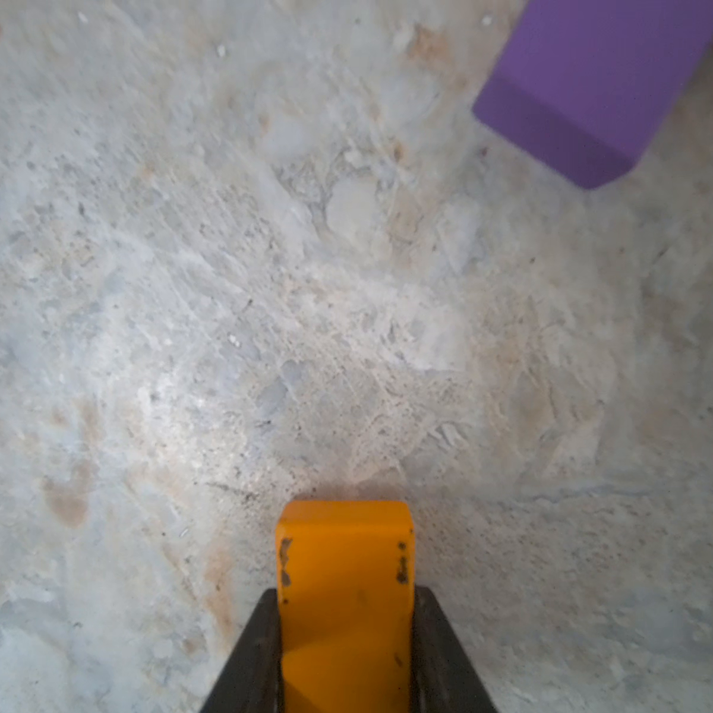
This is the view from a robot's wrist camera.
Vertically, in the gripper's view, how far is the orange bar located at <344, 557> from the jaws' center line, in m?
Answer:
Up by 0.02 metres
